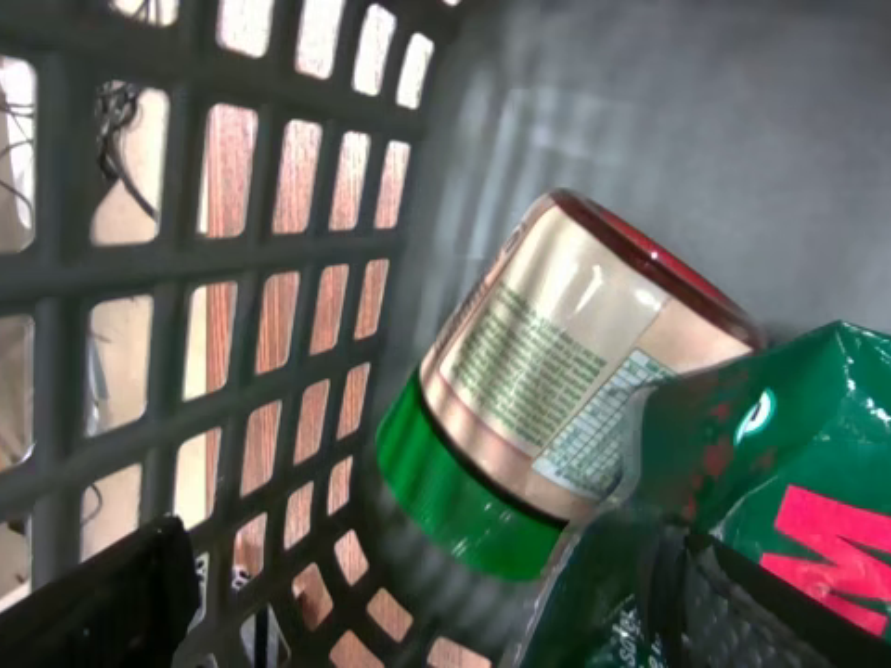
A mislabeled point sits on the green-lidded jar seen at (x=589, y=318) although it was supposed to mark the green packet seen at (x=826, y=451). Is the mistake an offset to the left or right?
left
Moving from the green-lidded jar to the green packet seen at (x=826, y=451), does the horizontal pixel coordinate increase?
yes
